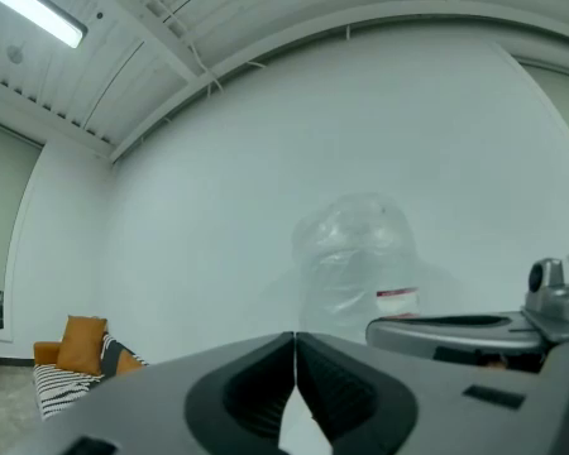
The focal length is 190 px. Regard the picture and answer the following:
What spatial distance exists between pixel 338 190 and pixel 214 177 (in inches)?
27.43

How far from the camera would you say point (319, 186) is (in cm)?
72.0

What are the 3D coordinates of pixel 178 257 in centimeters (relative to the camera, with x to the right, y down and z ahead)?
(-58.2, 15.8, 97.7)

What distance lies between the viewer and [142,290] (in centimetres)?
107.7

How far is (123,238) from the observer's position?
1.413m

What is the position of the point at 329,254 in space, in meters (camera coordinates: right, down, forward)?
(0.078, 0.047, 0.323)

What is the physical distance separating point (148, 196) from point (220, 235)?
0.973 m

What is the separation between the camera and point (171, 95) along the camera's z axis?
153.1cm

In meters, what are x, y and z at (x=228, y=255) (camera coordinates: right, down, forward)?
(-0.250, 0.124, 0.824)

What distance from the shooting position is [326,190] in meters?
0.700

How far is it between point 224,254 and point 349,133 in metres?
0.754

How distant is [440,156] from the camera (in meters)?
0.541

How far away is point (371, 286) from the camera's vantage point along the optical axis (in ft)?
0.914

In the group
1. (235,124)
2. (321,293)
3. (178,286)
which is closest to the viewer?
(321,293)

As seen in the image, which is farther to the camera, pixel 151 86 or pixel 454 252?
pixel 151 86

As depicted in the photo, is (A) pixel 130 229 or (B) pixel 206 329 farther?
(A) pixel 130 229

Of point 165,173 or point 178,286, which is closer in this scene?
point 178,286

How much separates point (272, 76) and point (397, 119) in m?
0.925

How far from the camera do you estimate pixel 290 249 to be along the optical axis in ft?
2.311

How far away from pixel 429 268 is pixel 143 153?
249.3cm

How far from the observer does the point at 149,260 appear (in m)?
1.109

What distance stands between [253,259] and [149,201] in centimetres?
113.7

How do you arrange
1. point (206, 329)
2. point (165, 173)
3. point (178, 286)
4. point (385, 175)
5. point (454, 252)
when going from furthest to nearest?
1. point (165, 173)
2. point (178, 286)
3. point (206, 329)
4. point (385, 175)
5. point (454, 252)
